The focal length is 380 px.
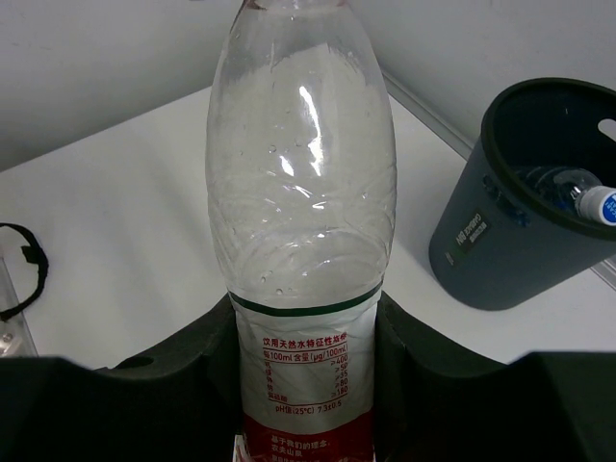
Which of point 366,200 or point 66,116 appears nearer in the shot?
point 366,200

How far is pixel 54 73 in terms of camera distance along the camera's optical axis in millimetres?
645

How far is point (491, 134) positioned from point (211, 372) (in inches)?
14.18

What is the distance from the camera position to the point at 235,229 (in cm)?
9.4

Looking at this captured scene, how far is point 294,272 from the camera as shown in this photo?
9.0 cm

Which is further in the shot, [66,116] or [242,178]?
[66,116]

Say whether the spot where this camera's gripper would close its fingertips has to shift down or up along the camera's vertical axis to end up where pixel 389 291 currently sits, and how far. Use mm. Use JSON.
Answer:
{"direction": "down", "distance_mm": 56}

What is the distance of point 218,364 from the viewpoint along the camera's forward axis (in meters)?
0.087

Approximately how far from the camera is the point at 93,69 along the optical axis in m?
0.679

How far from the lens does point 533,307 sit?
53.1 cm

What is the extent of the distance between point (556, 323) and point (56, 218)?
2.440 feet

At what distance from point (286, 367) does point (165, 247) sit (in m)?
0.505

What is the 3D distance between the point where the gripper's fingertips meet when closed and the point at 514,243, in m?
0.302

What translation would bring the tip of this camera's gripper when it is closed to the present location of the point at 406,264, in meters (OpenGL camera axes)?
(0.137, -0.020, -0.407)

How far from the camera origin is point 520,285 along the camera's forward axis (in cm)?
43.1

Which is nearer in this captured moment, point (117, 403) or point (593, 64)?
point (117, 403)

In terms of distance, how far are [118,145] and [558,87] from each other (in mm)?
646

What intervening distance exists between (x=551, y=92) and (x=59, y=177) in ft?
2.313

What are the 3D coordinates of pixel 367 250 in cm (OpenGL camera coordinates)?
(1.3, -0.4, -9.7)

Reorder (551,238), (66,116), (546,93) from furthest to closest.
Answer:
(66,116), (546,93), (551,238)

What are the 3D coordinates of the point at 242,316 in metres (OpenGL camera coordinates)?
(-0.018, -0.020, -0.095)

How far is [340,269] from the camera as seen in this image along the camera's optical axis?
0.092 metres

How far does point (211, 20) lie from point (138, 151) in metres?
0.313

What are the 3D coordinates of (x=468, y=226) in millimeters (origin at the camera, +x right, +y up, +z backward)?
(172, 10, -425)

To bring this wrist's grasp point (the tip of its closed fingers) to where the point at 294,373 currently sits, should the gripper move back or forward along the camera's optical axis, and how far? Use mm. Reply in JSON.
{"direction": "back", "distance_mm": 56}

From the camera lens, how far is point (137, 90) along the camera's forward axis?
0.754 metres

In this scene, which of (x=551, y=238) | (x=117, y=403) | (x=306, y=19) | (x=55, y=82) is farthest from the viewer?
(x=55, y=82)
